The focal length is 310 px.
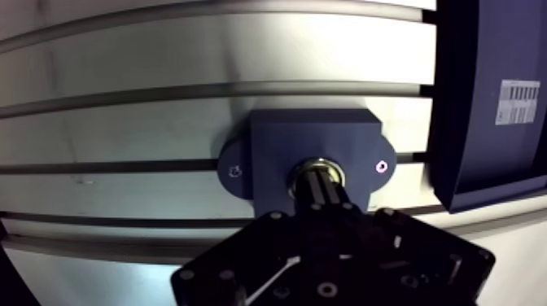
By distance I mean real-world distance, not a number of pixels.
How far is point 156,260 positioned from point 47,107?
0.146 m

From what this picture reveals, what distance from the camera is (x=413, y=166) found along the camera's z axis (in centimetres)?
21.0

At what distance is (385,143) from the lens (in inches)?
7.55

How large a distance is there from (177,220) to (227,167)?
2.83 inches

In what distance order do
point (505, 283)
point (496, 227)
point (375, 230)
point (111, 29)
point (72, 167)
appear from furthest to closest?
point (505, 283)
point (496, 227)
point (72, 167)
point (111, 29)
point (375, 230)

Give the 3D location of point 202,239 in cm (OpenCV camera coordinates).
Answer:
(-4.6, 6.5, 23.6)

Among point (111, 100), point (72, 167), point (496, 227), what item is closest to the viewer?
point (111, 100)

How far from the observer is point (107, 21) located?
0.533ft

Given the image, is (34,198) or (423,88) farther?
(34,198)

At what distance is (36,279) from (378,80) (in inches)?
14.17

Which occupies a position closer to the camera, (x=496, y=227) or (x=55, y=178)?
(x=55, y=178)

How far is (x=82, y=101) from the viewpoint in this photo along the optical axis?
0.609 feet

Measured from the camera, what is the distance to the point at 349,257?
0.340 feet

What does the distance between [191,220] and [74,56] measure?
0.146 m

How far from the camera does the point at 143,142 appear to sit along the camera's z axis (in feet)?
0.640

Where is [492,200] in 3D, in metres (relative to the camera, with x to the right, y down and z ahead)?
(0.181, 0.035, 0.195)

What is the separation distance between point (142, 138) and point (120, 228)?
85 mm

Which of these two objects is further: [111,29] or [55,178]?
[55,178]

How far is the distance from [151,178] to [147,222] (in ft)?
0.149

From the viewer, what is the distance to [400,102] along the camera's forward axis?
188 millimetres

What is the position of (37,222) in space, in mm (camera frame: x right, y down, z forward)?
(-204, 61, 227)

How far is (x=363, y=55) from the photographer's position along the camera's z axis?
0.568 ft

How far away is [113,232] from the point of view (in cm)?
23.1
